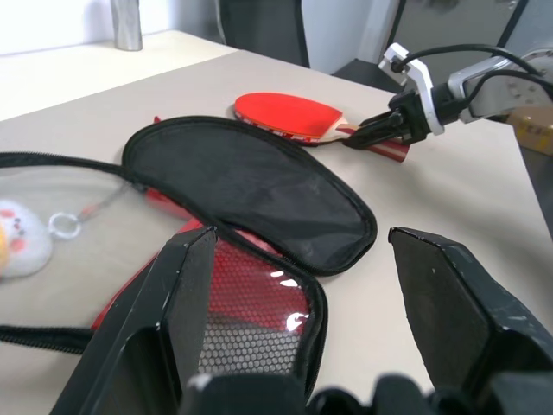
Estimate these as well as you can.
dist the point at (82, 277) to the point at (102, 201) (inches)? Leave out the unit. 3.3
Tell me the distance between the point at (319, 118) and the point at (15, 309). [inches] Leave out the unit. 17.0
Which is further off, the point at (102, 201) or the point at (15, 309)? point at (102, 201)
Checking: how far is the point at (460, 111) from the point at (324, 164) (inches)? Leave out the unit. 6.6
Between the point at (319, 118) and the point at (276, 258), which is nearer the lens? point at (276, 258)
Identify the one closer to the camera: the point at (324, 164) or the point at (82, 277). point at (82, 277)
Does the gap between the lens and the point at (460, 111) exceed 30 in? no
